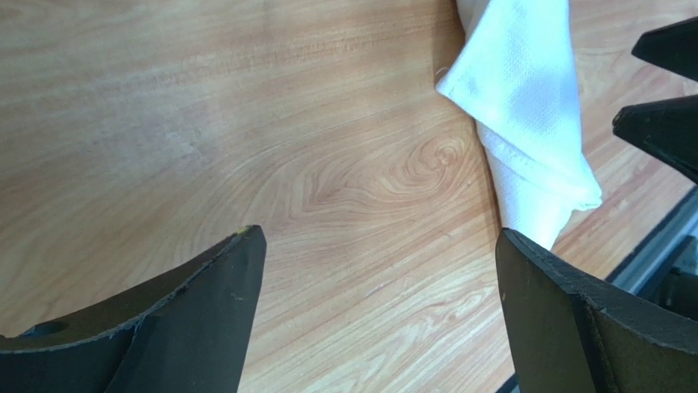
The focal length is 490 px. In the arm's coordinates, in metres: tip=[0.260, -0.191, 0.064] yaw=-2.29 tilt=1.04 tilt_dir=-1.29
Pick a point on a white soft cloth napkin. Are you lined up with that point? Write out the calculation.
White soft cloth napkin: at (510, 82)
Spot straight below the gripper: (281, 219)
Error right in the picture ≈ 0.115 m
Error up in the picture ≈ 0.062 m
Picture right, in the arm's axes = (cos(yaw), sin(yaw)) = (cos(-2.29), sin(-2.29)) = (-0.659, -0.752)
Picture up, in the arm's axes = (-sin(yaw), cos(yaw)) = (0.752, -0.659)
Move = error right × picture right + error up × picture up = 0.115 × (-0.659, -0.752) + 0.062 × (0.752, -0.659) = (-0.029, -0.127) m
New position = tip + move = (0.260, -0.191) + (-0.029, -0.127) = (0.231, -0.318) m
Distance to move = √((-0.029)² + (-0.127)²) = 0.130 m
Lined up (within 0.02 m)? 0.130 ≥ 0.02, so no
